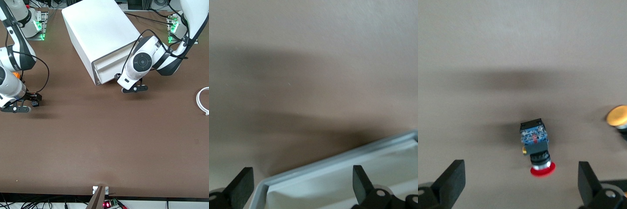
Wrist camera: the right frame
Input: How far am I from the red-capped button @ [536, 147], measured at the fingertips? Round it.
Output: 11 centimeters.
